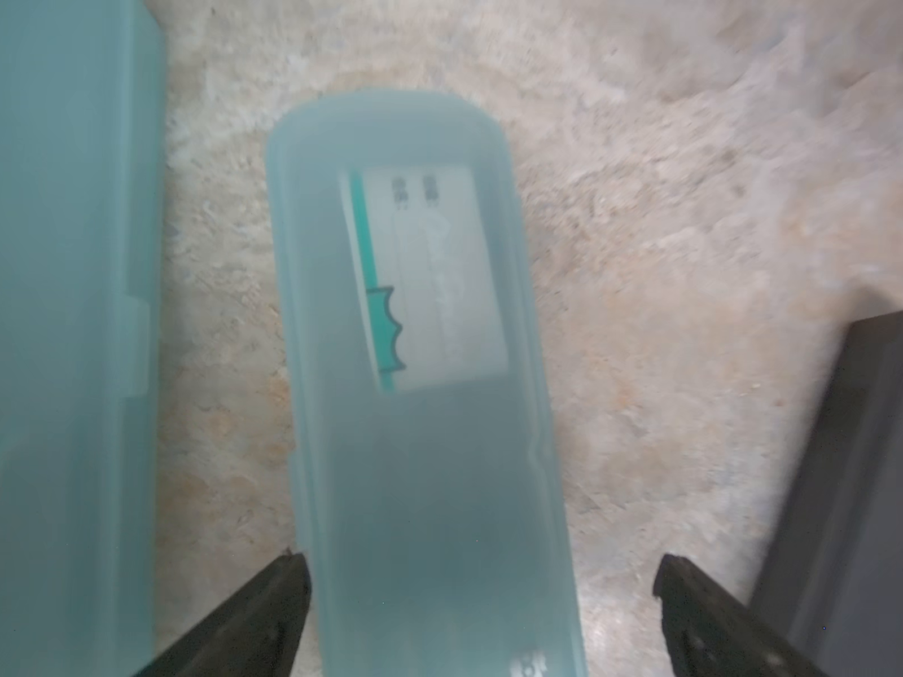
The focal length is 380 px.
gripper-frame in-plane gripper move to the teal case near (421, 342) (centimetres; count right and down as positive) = (-1.8, -4.1)
